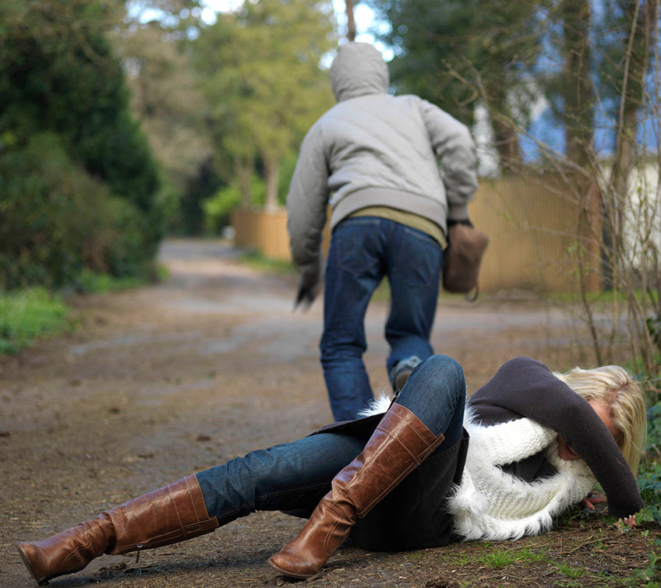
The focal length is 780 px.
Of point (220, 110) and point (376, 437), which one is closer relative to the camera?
point (376, 437)

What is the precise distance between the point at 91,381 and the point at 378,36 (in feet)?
32.9

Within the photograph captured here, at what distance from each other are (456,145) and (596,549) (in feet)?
7.19

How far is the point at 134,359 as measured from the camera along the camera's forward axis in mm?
7750

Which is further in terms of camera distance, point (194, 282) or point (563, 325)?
point (194, 282)

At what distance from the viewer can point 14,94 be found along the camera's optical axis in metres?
12.9

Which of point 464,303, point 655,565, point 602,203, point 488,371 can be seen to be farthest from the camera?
point 464,303

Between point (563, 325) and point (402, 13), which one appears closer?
point (563, 325)

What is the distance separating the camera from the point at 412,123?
3.97 metres

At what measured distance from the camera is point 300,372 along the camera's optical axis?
271 inches

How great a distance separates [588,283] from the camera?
442 cm

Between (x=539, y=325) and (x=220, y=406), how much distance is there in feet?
15.7

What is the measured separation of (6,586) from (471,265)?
280cm

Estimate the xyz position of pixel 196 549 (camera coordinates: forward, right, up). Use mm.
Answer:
(2789, -482, -916)

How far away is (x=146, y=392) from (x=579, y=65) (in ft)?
13.0

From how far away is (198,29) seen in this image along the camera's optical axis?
18.6 m

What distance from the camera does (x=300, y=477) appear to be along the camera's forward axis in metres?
2.46

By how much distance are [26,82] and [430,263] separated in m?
11.2

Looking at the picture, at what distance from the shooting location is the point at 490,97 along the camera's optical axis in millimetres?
4625

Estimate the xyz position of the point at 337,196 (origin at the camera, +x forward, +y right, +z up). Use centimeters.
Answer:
(397, 4, 50)

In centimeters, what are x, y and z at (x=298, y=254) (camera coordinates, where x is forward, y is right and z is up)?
(427, -18, 22)

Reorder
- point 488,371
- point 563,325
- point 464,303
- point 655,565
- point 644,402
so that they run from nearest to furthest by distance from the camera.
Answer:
point 655,565 → point 644,402 → point 488,371 → point 563,325 → point 464,303

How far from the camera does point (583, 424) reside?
2.42 m
